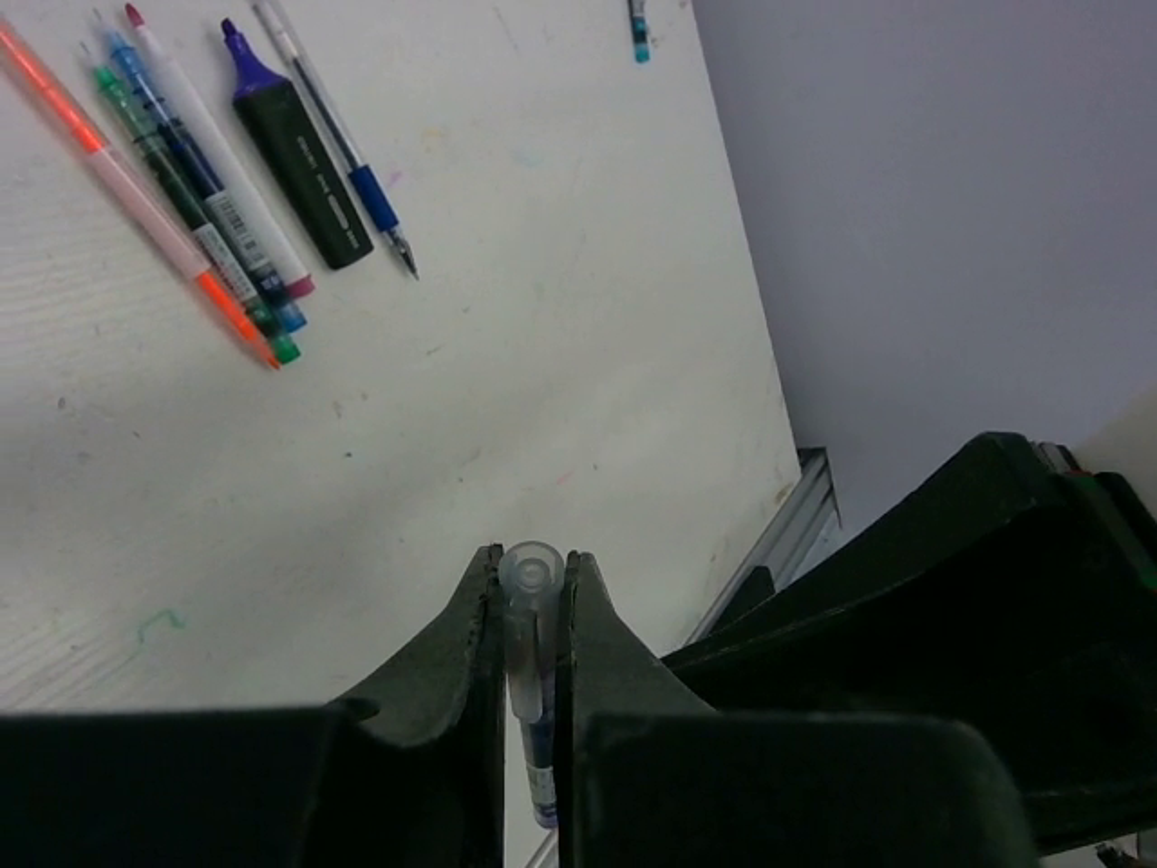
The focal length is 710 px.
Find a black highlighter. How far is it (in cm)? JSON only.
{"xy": [266, 103], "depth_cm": 27.2}
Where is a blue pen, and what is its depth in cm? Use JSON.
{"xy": [223, 212], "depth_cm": 26.3}
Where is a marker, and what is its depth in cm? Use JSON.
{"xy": [94, 154], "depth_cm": 23.2}
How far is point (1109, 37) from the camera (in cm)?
49.4
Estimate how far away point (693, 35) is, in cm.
58.8
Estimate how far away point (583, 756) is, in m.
0.032
